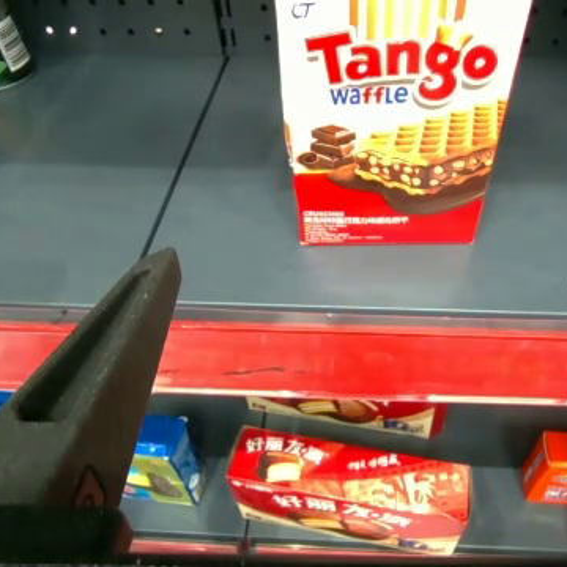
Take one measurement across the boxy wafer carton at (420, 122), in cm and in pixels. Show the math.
True size: about 9.8 cm
Opposite edges: (284, 122), (503, 122)
Size in the image = 503 - 284 = 219 px
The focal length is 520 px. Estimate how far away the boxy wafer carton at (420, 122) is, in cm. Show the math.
Distance = focal length * true size / size in the image = 520 * 9.8 / 219 = 23.3 cm
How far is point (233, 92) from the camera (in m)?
0.398
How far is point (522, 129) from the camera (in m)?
0.362
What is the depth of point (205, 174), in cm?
32.8
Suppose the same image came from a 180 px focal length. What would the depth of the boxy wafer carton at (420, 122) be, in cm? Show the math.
Distance = focal length * true size / size in the image = 180 * 9.8 / 219 = 8.1 cm
